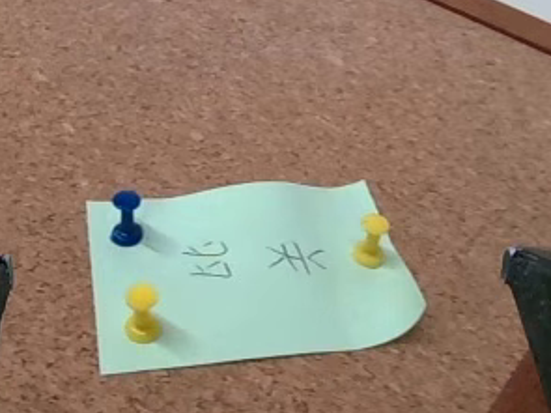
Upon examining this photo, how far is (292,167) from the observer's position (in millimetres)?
204

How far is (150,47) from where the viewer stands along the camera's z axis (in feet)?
0.77

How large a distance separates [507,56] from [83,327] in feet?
0.60

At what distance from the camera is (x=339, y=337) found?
0.540 feet

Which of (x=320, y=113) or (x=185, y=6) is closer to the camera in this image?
(x=320, y=113)

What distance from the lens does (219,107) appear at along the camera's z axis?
219mm

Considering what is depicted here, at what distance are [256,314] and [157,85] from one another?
0.293 ft

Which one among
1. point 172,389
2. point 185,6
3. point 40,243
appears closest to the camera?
point 172,389

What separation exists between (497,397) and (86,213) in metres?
0.10

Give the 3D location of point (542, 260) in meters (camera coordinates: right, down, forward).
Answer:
(0.034, 0.007, 0.097)

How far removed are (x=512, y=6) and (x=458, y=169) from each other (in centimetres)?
11.3

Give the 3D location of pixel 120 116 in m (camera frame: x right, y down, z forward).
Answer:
(-0.045, -0.026, 0.208)

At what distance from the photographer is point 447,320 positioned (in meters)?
0.17

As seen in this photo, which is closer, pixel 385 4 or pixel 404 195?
pixel 404 195

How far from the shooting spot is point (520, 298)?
102 millimetres

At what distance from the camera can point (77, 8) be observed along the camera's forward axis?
24.5cm

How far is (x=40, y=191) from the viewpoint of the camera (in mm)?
182

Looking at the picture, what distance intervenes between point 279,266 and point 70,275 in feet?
0.16

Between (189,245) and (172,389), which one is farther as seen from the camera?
(189,245)

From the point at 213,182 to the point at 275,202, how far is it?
0.71 inches

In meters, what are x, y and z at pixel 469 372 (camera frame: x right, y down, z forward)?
(0.042, 0.036, 0.166)

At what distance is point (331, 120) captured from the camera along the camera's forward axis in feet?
0.73

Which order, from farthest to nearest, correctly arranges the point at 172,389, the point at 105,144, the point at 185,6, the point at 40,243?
1. the point at 185,6
2. the point at 105,144
3. the point at 40,243
4. the point at 172,389
